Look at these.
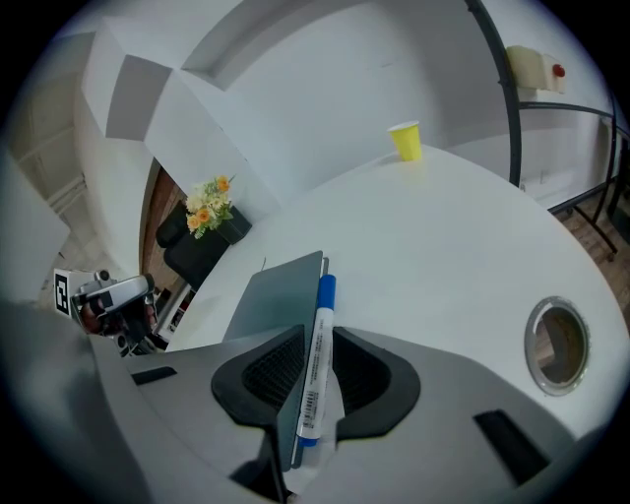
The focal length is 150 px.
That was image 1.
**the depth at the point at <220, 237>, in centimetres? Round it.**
80 centimeters

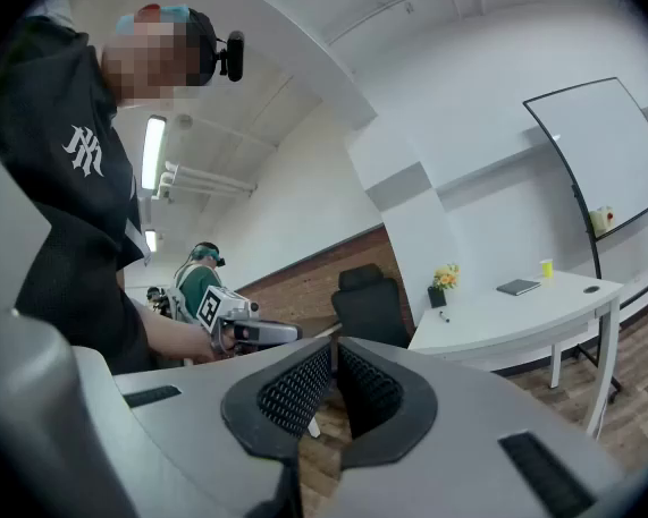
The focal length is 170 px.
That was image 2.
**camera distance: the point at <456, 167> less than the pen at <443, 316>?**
no

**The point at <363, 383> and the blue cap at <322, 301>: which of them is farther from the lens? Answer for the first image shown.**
the blue cap at <322, 301>

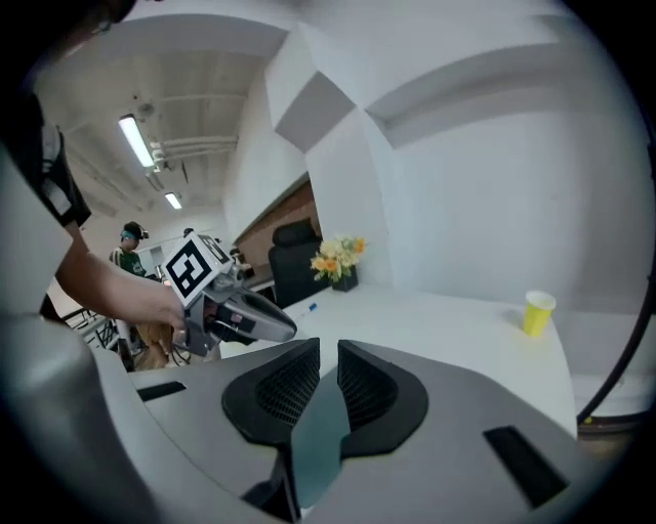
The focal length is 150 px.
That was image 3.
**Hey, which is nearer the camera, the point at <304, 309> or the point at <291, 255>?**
the point at <304, 309>

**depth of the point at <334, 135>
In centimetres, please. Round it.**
57 centimeters

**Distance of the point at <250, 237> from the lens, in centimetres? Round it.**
284 centimeters

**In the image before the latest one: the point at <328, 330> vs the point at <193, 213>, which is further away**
the point at <193, 213>

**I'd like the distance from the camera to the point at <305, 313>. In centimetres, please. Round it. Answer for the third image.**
53 centimeters

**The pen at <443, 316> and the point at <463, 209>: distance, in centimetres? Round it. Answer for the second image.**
79 centimeters

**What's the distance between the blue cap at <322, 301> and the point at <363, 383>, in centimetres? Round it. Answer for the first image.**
8 centimeters

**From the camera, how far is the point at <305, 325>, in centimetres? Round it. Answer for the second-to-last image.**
161 centimeters

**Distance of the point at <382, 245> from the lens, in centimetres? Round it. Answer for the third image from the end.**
16 centimeters

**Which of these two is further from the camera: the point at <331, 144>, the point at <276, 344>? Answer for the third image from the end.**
the point at <331, 144>

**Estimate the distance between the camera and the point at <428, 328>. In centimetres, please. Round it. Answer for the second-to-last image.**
64 centimeters

